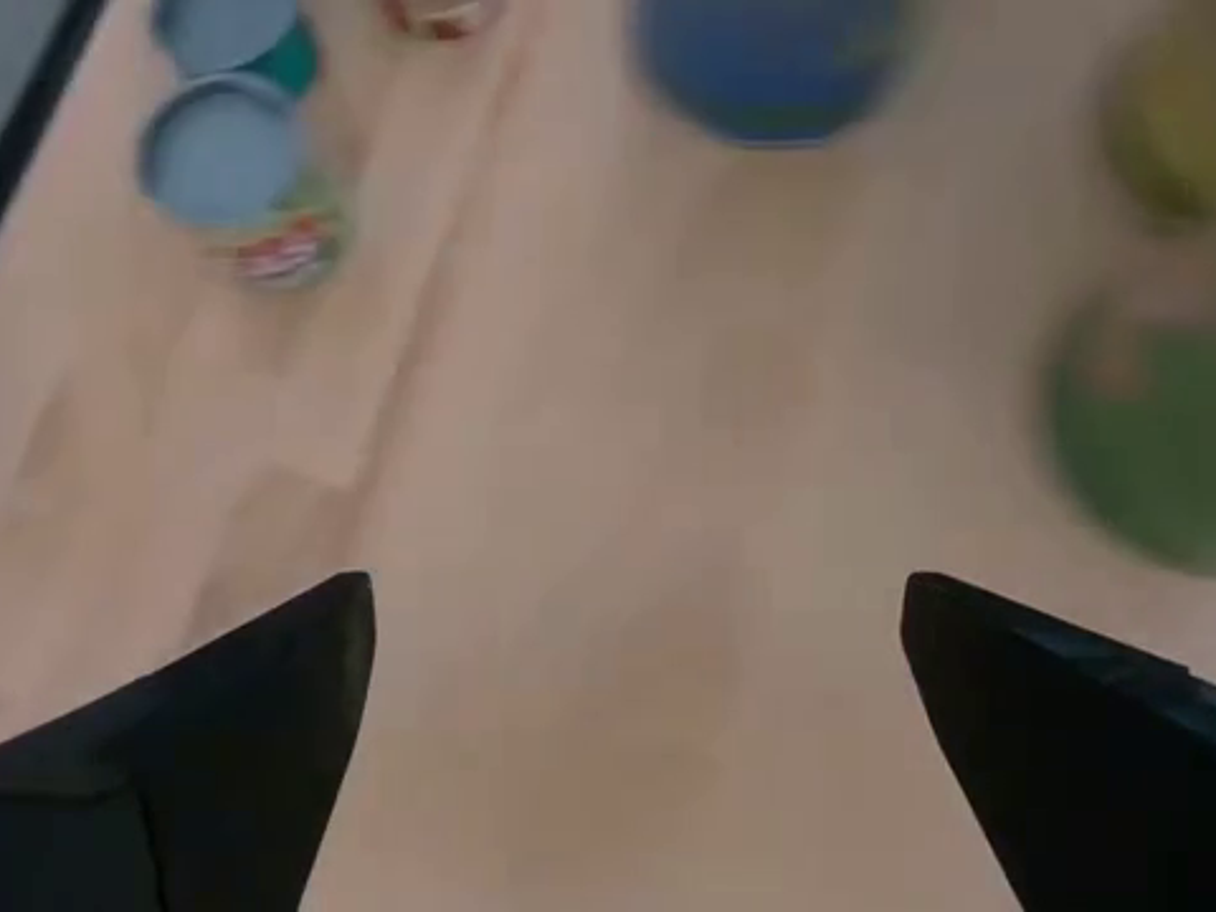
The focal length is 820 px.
distance from camera to the can at x=234, y=181	11.9 inches
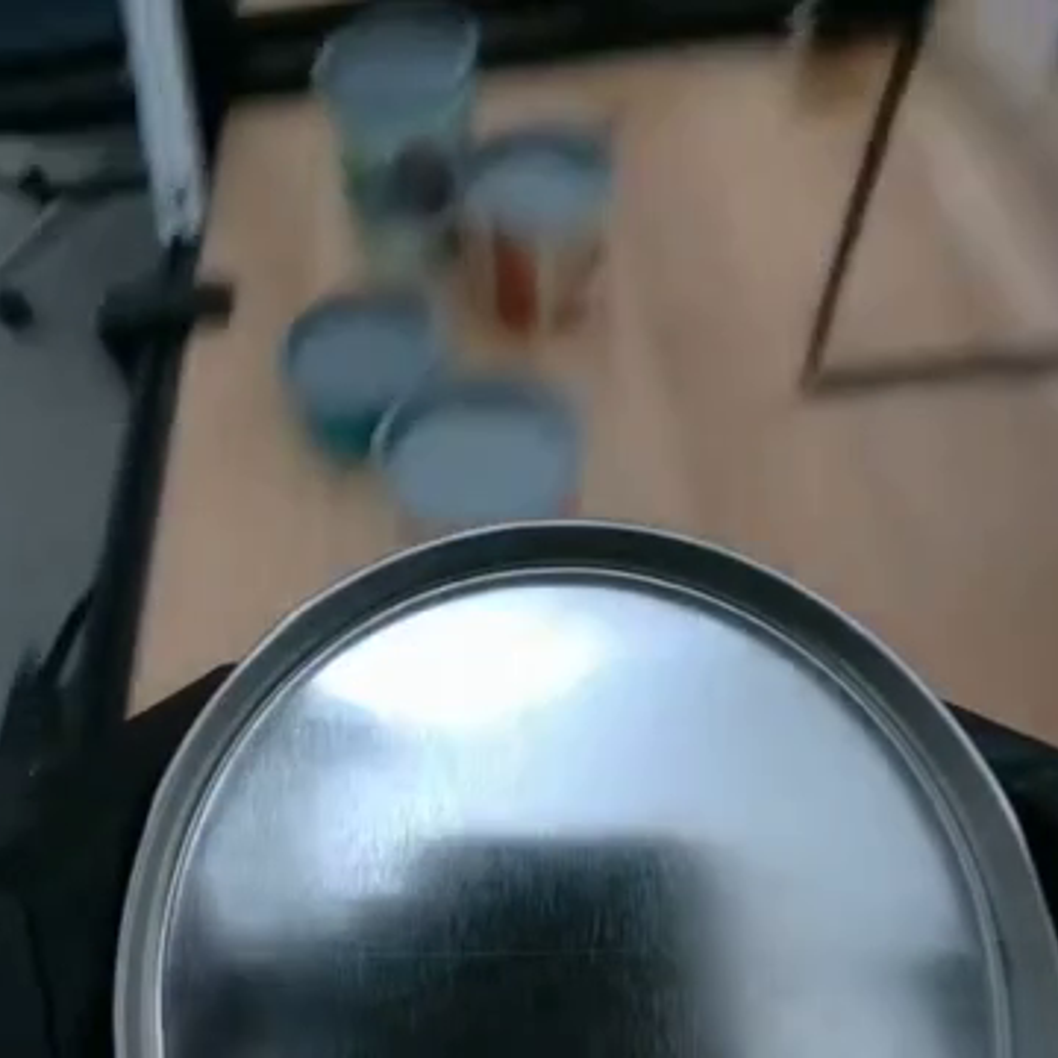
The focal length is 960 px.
distance from camera to the small can at x=539, y=171	14.6 inches
